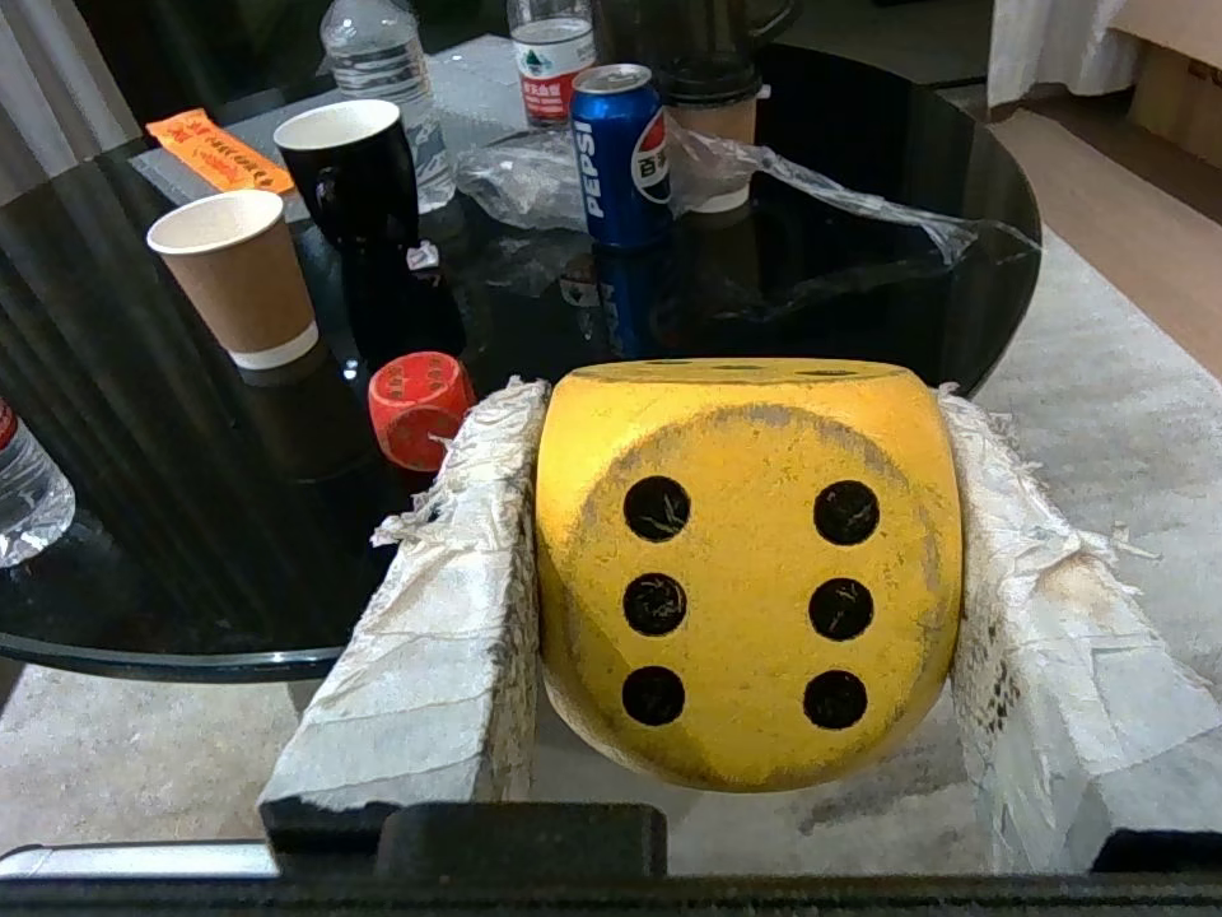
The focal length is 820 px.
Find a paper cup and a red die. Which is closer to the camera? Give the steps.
Paper cup: at (236, 280), depth ≈ 50.1 cm
Red die: at (420, 408), depth ≈ 42.6 cm
Compare the depths: 42.6 < 50.1
Closer: red die
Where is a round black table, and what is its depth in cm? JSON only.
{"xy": [103, 383], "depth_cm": 55.6}
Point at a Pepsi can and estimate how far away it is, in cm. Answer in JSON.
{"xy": [623, 153], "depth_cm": 57.0}
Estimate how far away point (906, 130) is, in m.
0.727
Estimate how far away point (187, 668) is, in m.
0.371
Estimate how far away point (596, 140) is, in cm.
56.6
